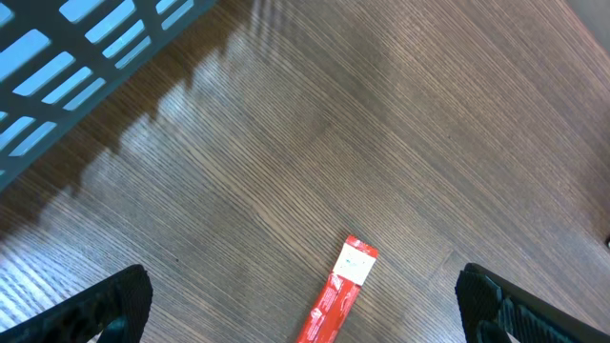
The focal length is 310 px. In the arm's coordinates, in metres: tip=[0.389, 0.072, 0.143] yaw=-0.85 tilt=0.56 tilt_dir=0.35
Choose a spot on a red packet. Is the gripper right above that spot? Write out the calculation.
Red packet: pixel (356, 258)
Spot straight below the gripper: (261, 225)
Offset right in the image ≈ 0.079 m
Offset up in the image ≈ -0.027 m
Image right, in the arm's axes = (cos(yaw), sin(yaw)) = (cos(-0.85), sin(-0.85)) = (0.660, -0.751)
Image up, in the arm's axes = (-sin(yaw), cos(yaw)) = (0.751, 0.660)
Move = offset right × image right + offset up × image up = 0.079 × (0.660, -0.751) + (-0.027) × (0.751, 0.660) = (0.032, -0.077) m
New position = tip + move = (0.389, 0.072) + (0.032, -0.077) = (0.421, -0.005) m
Distance to move = √(0.032² + (-0.077)²) = 0.083 m
Lined up (within 0.02 m)? 0.083 ≥ 0.02, so no
